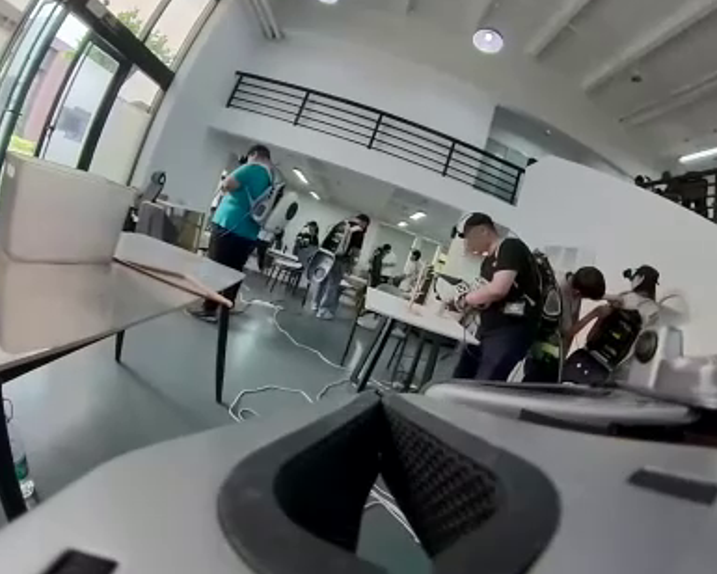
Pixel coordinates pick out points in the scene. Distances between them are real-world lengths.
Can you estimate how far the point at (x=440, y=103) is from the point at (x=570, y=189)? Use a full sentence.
The point at (x=570, y=189) and the point at (x=440, y=103) sit about 3.18 m from each other.
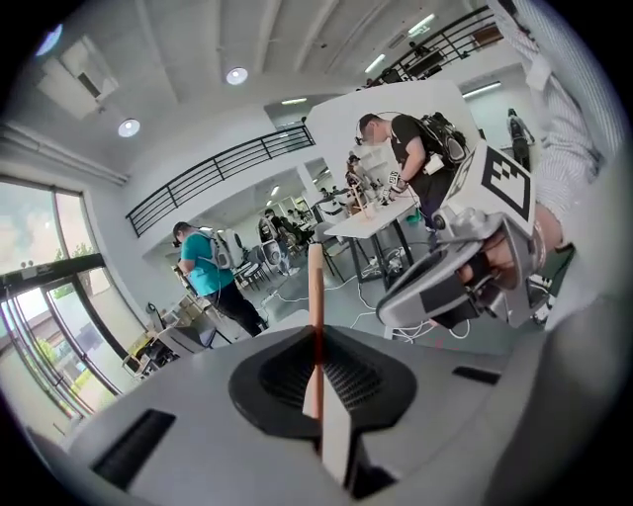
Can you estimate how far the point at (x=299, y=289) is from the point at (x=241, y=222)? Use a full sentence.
The point at (x=241, y=222) and the point at (x=299, y=289) sit about 7.14 m from each other.
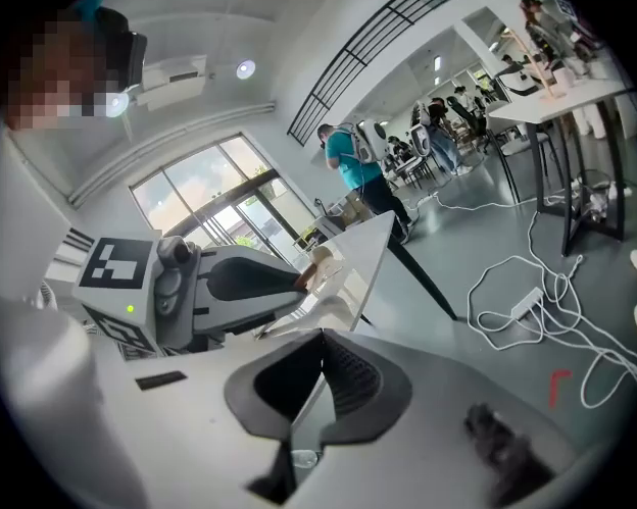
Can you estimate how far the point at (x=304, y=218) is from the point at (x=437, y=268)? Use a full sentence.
The point at (x=437, y=268) and the point at (x=304, y=218) sit about 4.08 m from each other.
